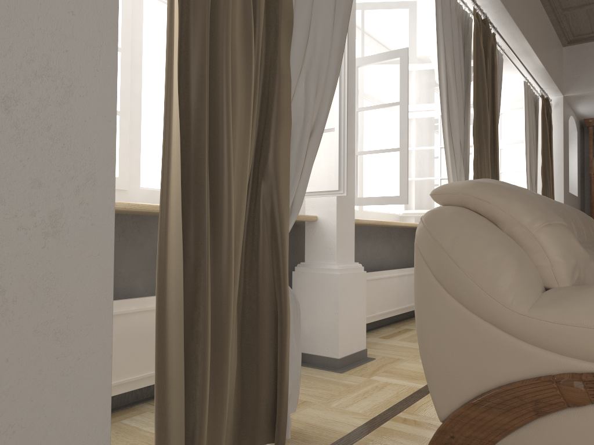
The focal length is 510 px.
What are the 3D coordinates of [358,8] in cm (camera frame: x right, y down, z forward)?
(40, -140, 336)

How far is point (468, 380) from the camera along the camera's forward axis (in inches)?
60.9

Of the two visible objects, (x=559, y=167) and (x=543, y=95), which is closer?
(x=543, y=95)

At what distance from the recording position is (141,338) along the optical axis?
2005mm

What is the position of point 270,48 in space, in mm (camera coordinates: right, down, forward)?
(-87, -562, 1658)

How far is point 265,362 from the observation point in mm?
1588

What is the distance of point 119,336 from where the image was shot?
1.92m

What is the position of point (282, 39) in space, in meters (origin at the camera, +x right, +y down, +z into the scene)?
(-0.05, -0.58, 1.63)

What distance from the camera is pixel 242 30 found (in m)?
1.49

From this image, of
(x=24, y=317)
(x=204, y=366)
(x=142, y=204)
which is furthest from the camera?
(x=142, y=204)

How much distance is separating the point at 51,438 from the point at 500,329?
1200mm

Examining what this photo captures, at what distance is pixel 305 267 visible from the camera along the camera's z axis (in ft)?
9.14

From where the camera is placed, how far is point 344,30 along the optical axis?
2080mm

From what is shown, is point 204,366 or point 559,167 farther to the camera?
point 559,167

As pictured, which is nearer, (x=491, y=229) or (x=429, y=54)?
(x=491, y=229)

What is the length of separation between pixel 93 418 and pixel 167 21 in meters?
0.93

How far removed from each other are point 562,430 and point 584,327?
292mm

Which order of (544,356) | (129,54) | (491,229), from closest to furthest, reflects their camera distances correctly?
1. (544,356)
2. (491,229)
3. (129,54)

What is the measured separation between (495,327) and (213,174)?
0.93 m

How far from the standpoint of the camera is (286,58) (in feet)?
5.44

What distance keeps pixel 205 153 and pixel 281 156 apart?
35 centimetres

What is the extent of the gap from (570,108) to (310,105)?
556 cm

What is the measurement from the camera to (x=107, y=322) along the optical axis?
3.22 feet
